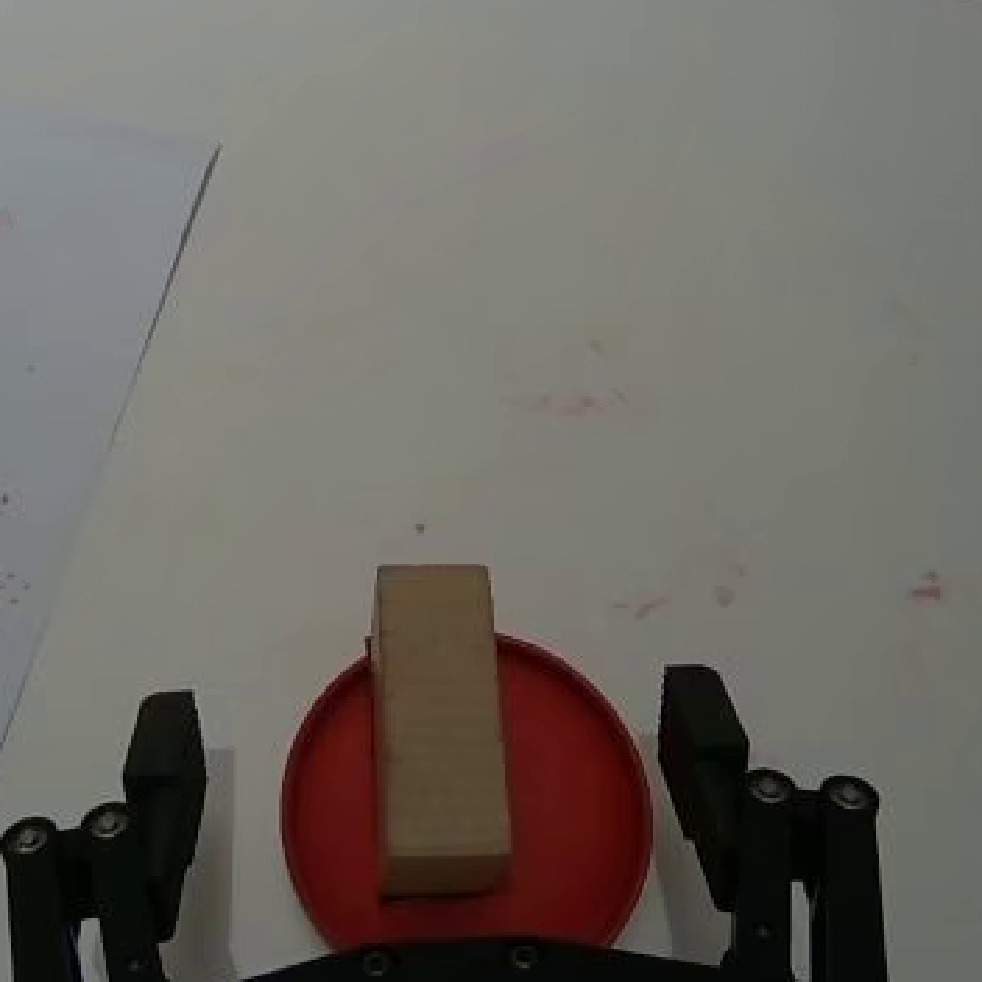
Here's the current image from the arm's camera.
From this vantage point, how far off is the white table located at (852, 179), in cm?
28.0 centimeters
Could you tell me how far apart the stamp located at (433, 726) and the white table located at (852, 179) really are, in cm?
18.6 centimeters
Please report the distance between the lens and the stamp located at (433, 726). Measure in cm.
18.3 centimeters
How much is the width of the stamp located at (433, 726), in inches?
0.8 inches
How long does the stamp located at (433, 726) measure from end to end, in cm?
5.5 centimeters
